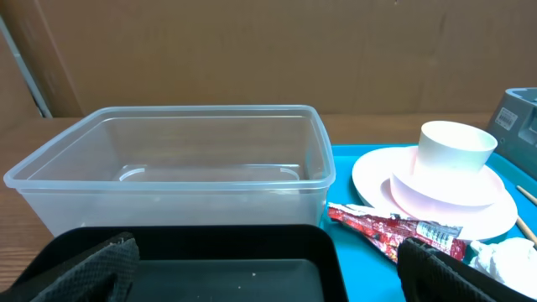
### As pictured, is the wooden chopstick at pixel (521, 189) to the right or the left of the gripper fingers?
Right

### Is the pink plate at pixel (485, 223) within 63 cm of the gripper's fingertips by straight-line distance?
Yes

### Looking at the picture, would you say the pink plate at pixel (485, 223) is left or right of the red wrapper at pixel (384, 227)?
Right

